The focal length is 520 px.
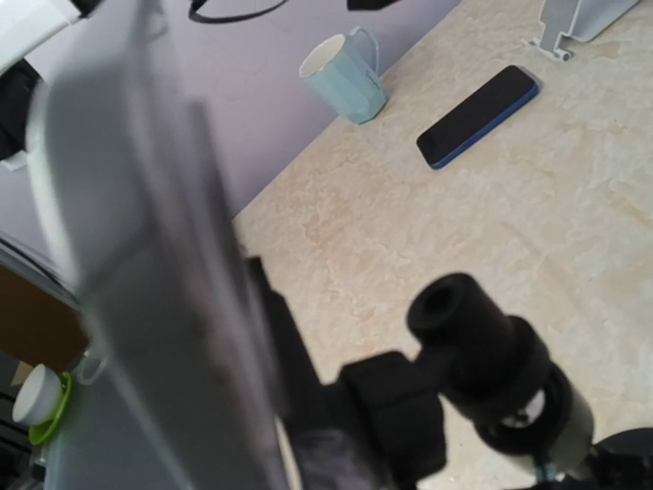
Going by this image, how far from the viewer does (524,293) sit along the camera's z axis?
1.305ft

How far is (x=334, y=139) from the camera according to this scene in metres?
0.768

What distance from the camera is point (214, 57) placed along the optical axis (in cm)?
74.9

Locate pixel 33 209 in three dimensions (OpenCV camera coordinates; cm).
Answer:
(-47.5, -5.9, 79.1)

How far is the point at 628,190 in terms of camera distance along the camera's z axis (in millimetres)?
381

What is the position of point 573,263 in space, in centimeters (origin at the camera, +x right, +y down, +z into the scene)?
(19.7, 1.4, 38.2)

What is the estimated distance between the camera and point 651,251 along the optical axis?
0.340m

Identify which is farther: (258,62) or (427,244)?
(258,62)

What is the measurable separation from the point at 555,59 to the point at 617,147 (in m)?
0.169

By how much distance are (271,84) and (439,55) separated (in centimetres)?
26.1

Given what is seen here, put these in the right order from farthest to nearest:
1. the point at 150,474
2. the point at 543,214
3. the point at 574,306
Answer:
the point at 150,474 > the point at 543,214 > the point at 574,306

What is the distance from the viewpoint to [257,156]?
2.797 feet

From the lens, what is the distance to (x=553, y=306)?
14.70 inches

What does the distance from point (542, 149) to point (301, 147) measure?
467 mm

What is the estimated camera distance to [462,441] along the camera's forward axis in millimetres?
362

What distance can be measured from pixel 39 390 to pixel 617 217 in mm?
923

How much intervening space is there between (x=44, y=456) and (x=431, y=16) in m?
1.018

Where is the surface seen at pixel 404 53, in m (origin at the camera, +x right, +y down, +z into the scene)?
(0.136, -0.314, 0.817)

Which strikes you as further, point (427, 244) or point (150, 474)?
point (150, 474)

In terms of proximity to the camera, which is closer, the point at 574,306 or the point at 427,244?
the point at 574,306

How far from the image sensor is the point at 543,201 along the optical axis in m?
0.436

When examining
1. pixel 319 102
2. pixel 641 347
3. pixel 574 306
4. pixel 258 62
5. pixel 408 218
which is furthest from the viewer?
pixel 319 102

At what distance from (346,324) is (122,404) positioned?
425 mm
